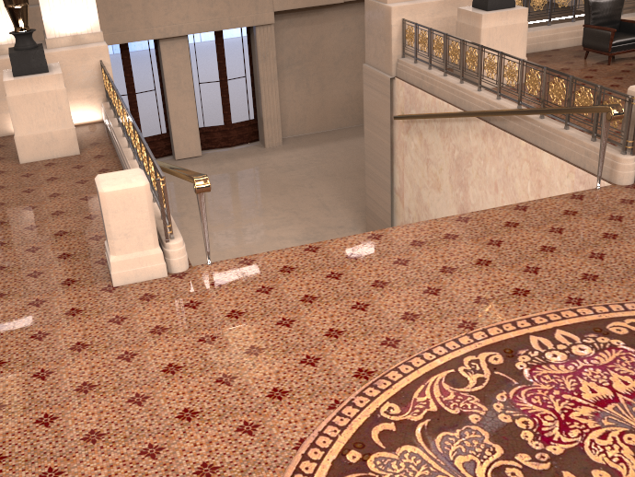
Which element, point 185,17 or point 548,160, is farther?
point 185,17

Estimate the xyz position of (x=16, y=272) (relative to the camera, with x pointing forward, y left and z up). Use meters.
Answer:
(6.71, 2.55, -0.28)

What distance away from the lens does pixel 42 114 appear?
9.29 meters

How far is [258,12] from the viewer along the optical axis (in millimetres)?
17735

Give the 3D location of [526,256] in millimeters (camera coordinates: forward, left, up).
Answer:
(6494, -1637, -148)

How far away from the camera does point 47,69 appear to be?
364 inches

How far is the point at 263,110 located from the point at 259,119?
0.40 metres

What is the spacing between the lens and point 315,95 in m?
19.6

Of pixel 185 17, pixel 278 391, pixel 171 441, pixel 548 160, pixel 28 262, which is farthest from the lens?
pixel 185 17

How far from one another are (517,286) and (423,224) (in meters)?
1.34

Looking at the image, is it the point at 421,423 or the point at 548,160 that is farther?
the point at 548,160

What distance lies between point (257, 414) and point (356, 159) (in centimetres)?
1352

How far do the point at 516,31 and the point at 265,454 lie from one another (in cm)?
809

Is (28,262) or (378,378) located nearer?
(378,378)

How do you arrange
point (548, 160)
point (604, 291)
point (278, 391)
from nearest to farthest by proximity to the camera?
1. point (278, 391)
2. point (604, 291)
3. point (548, 160)

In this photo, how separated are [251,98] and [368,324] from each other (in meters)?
14.0

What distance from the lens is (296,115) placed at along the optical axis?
19607 millimetres

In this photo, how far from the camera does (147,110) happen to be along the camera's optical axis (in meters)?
18.2

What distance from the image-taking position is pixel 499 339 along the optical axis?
541 centimetres

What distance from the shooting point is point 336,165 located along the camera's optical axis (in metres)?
17.7

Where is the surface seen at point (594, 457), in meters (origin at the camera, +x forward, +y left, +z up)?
(4.31, -1.46, -1.16)

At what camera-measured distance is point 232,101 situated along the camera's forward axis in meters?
18.8

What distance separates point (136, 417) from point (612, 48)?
9.35 meters
